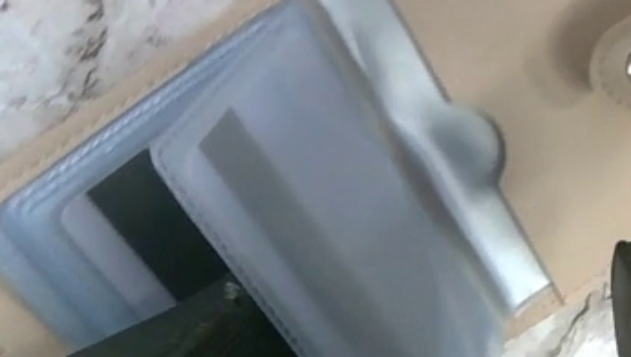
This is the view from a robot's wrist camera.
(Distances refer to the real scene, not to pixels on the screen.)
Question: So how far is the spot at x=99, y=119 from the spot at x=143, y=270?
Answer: The distance is about 28 millimetres.

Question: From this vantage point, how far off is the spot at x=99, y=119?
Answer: It's roughly 153 millimetres from the lens.

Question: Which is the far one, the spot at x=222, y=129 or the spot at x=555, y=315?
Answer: It would be the spot at x=555, y=315.

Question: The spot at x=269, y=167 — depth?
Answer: Estimated at 136 millimetres.

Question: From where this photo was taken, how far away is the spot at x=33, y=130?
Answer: Its depth is about 153 millimetres.

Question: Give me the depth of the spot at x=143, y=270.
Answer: Roughly 148 millimetres from the viewpoint.

